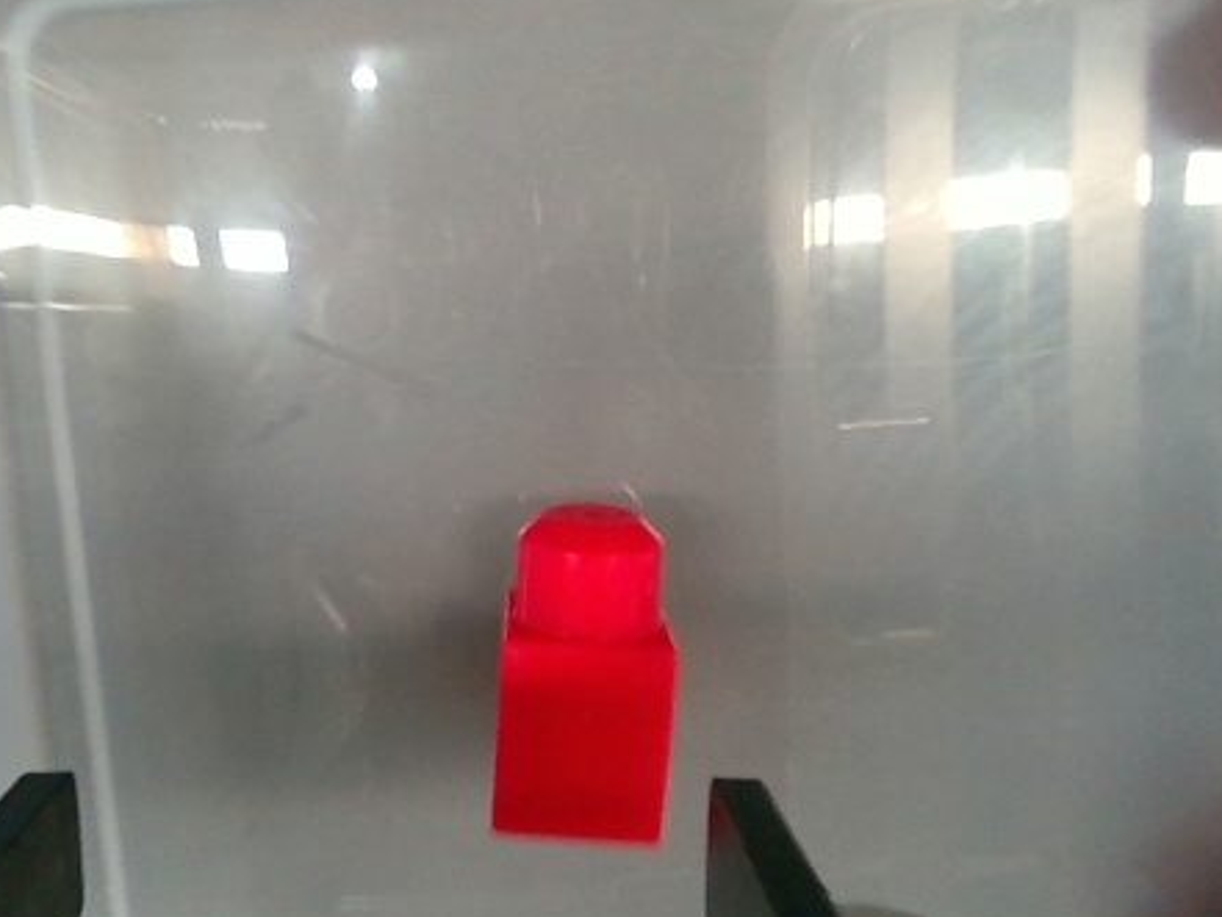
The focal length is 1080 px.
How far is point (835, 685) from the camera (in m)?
0.223
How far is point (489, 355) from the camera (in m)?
0.218
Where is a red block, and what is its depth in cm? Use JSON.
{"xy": [591, 660], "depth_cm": 18.3}
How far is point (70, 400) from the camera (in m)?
0.226
